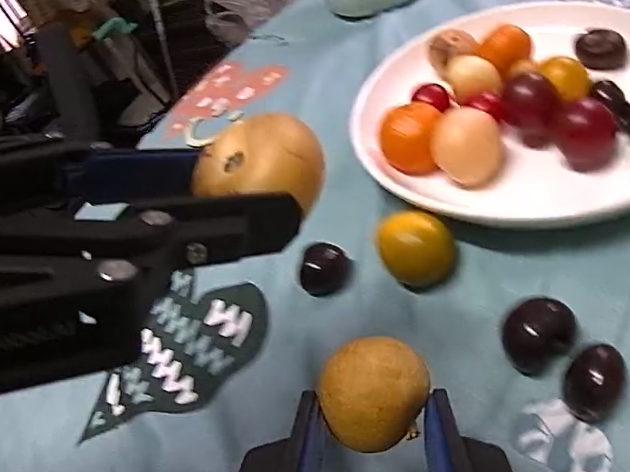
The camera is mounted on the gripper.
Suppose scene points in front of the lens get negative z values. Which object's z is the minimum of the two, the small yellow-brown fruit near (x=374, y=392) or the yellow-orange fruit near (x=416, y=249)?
the yellow-orange fruit
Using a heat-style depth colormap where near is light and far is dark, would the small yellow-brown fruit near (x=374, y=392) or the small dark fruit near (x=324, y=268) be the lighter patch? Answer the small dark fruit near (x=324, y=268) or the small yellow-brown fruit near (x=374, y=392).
the small yellow-brown fruit
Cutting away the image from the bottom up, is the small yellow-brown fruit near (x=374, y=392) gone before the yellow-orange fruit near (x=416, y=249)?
yes
